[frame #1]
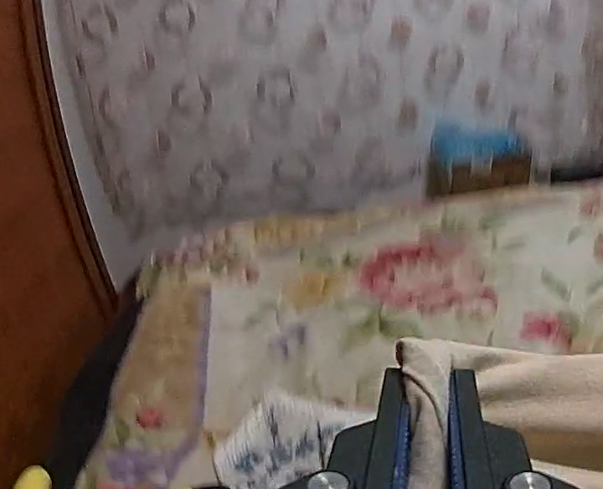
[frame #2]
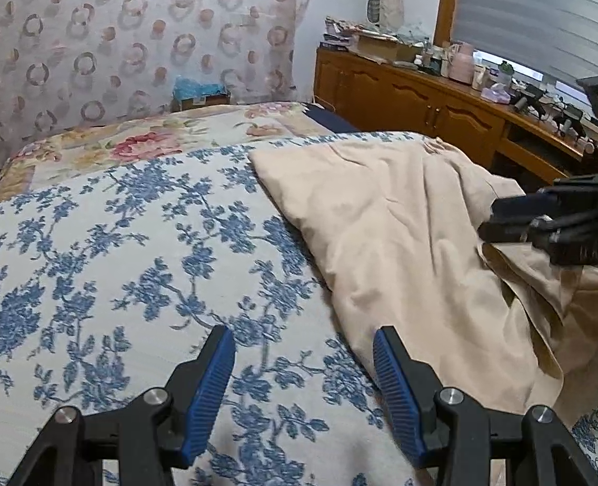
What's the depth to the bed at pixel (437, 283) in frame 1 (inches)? 39.0 inches.
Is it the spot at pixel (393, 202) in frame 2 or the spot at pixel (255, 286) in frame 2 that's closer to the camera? The spot at pixel (255, 286) in frame 2.
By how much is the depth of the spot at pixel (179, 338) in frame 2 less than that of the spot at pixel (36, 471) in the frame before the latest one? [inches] 15.7 inches.
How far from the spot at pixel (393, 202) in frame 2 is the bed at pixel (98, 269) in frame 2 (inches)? 10.2 inches.
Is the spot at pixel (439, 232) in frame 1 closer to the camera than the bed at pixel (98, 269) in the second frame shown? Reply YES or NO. NO.
